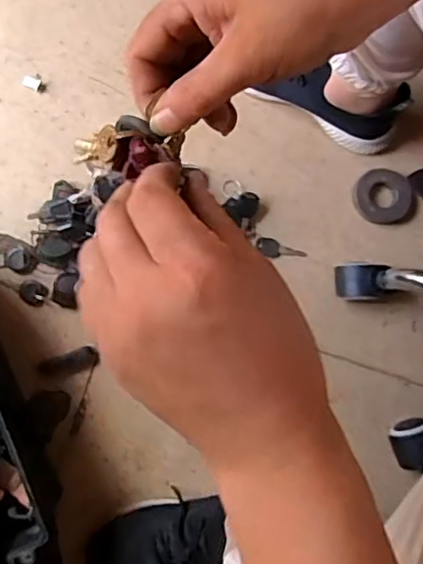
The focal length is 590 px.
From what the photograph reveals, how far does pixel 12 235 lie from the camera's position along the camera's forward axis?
2.279ft

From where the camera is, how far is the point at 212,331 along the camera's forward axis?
22.2cm

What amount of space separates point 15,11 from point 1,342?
0.421 meters

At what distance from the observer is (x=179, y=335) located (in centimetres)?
22.5

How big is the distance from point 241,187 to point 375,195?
0.540 ft

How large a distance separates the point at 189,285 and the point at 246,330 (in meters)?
0.026

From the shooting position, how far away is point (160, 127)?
0.281 metres

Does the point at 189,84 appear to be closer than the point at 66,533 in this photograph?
Yes

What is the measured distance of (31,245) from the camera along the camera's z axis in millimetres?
696

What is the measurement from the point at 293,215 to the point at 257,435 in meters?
0.517

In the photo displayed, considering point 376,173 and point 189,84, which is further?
point 376,173

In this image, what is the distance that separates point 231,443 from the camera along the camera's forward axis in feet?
0.797

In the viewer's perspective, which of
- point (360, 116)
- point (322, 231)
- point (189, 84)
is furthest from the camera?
point (322, 231)

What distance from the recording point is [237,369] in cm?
22.7

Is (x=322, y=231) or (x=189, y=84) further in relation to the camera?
(x=322, y=231)

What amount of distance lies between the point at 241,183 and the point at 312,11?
19.05 inches

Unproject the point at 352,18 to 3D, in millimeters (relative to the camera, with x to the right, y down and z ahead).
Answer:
(61, -113, 243)

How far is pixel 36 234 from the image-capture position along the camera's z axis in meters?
0.686

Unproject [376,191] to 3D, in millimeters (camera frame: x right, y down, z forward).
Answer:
(201, -115, 735)

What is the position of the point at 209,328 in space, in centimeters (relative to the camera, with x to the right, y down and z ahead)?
(-0.1, 1.5, 22.1)

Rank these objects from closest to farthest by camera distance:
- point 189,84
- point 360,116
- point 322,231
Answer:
point 189,84 → point 360,116 → point 322,231

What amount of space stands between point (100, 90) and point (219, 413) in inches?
22.70

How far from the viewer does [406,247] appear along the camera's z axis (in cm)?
72.7
